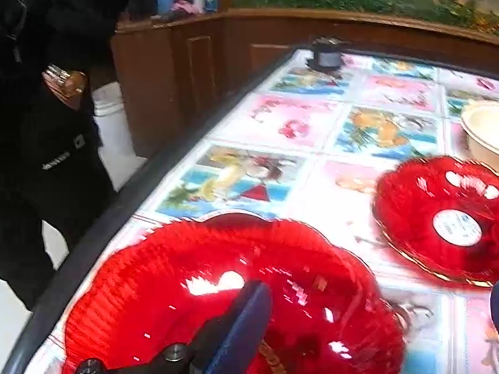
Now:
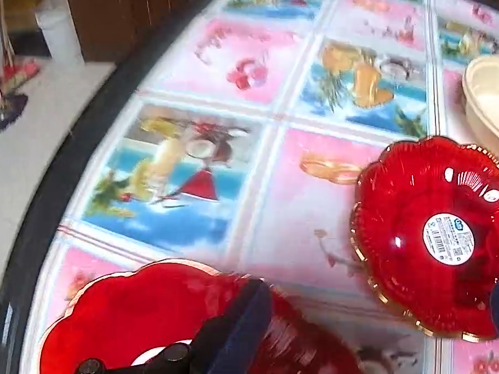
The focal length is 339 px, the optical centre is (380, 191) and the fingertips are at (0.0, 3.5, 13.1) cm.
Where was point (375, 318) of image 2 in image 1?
[394, 279]
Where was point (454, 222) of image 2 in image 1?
[461, 217]
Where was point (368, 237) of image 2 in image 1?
[386, 223]
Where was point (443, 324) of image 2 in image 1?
[457, 282]
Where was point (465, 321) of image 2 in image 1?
[477, 282]
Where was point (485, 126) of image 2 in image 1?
[481, 146]
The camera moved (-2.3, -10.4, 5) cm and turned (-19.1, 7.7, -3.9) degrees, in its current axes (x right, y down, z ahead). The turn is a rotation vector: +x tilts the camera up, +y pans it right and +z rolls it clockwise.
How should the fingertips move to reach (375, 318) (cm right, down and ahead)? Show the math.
Same point in image 1: (394, 279)
Lens distortion: small
With the camera's turn undone = (394, 279) rotated by (19.1, -7.7, 3.9) degrees = (346, 163)
Disparity in y = 163 - 318 = -155 px
Pixels from centre = 163 - 191 = -28 px
Depth = (focal length * move down - pixels from centre * move ahead) / disparity = (339 * (-10.4) - (-28) * 5) / (-155) = (-3525.6 - (-140)) / (-155) = -3385.6 / (-155) = 21.8 cm
Right of the camera ≈ -0.3 cm
Down from the camera ≈ 8.7 cm
From the fingertips = (right, down, depth) - fingertips = (-0.3, 8.7, 21.8) - (0.0, 3.5, 13.1) = (-0.3, 5.2, 8.7) cm
Between the fingers? no
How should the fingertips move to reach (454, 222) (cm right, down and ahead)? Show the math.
Same point in image 1: (461, 217)
Lens distortion: small
With the camera's turn undone = (461, 217) rotated by (19.1, -7.7, 3.9) degrees = (417, 107)
Disparity in y = 107 - 222 = -115 px
Pixels from centre = 107 - 191 = -84 px
Depth = (focal length * move down - pixels from centre * move ahead) / disparity = (339 * (-10.4) - (-84) * 5) / (-115) = (-3525.6 - (-420)) / (-115) = -3105.6 / (-115) = 27.0 cm
Right of the camera = (x - centre x) * depth / focal length = (454 - 380) * 27.0 / 339 = 5.9 cm
Down from the camera = (y - centre y) * depth / focal length = (222 - 191) * 27.0 / 339 = 2.5 cm
From the fingertips = (right, down, depth) - fingertips = (5.9, 2.5, 27.0) - (0.0, 3.5, 13.1) = (5.9, -1.0, 13.9) cm
Between the fingers? no
